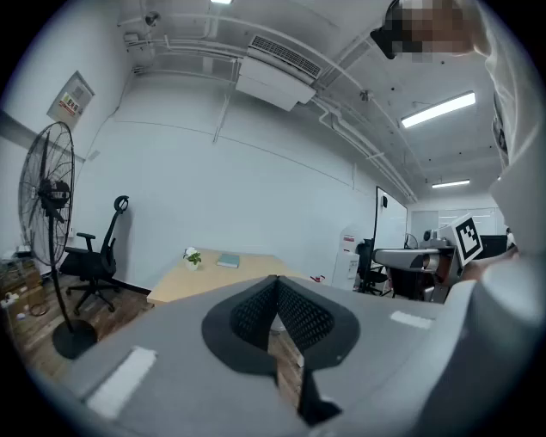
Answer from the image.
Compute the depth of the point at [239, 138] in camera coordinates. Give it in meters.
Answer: 1.49 m.
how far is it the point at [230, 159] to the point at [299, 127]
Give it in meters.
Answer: 1.28 m.
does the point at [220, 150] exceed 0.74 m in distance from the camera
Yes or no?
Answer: Yes.
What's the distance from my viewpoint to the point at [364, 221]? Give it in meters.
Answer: 2.47 m.
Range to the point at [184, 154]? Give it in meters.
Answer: 1.24 m.
